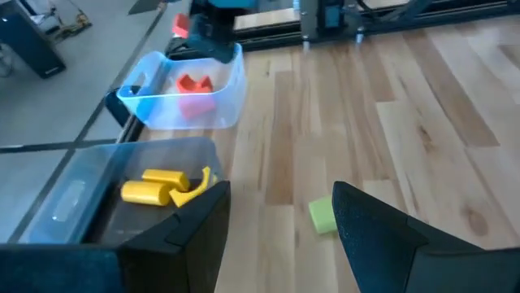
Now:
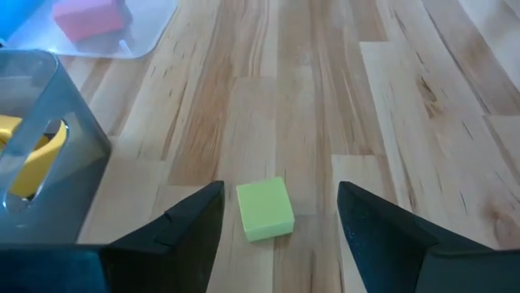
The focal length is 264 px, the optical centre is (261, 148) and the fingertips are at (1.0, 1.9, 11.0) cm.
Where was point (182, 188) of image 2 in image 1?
[274, 207]
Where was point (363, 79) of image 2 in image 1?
[380, 129]
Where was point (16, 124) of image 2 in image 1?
[181, 175]
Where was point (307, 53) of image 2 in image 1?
[340, 115]
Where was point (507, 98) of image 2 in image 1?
[483, 136]
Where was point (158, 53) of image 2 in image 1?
[241, 123]
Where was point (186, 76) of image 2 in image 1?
[262, 136]
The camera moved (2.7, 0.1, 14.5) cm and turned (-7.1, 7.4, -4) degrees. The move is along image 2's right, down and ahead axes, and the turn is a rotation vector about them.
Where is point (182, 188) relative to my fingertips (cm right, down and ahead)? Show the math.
Match in image 1: (274, 207)
Lens distortion: small
With the camera's turn undone = (274, 207) rotated by (7.1, -7.4, 4) degrees = (237, 173)
Disparity in x = 237 - 182 = 55 px
Pixels from centre = 237 - 261 = -24 px
Depth = (focal length × move right - pixels from centre × move ahead) / disparity = (264 × 2.7 - (-24) × 14.5) / 55 = (712.8 - (-348)) / 55 = 1060.8 / 55 = 19.3 cm
Right of the camera = (x - centre x) × depth / focal length = (182 - 261) × 19.3 / 264 = -5.8 cm
Down from the camera = (y - centre y) × depth / focal length = (188 - 148) × 19.3 / 264 = 2.9 cm
From the fingertips = (right, down, depth) - fingertips = (-5.8, 2.9, 19.3) - (1.0, 1.9, 11.0) = (-6.8, 1.0, 8.3) cm
Between the fingers? no
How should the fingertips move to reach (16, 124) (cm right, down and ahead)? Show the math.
Match in image 1: (181, 175)
Lens distortion: small
With the camera's turn undone = (181, 175) rotated by (7.1, -7.4, 4) degrees = (142, 136)
Disparity in x = 142 - 16 = 126 px
Pixels from centre = 142 - 261 = -119 px
Depth = (focal length × move right - pixels from centre × move ahead) / disparity = (264 × 2.7 - (-119) × 14.5) / 126 = (712.8 - (-1725.5)) / 126 = 2438.3 / 126 = 19.4 cm
Right of the camera ≈ -18.3 cm
Down from the camera ≈ -1.8 cm
From the fingertips = (right, down, depth) - fingertips = (-18.3, -1.8, 19.4) - (1.0, 1.9, 11.0) = (-19.3, -3.7, 8.4) cm
Between the fingers? no
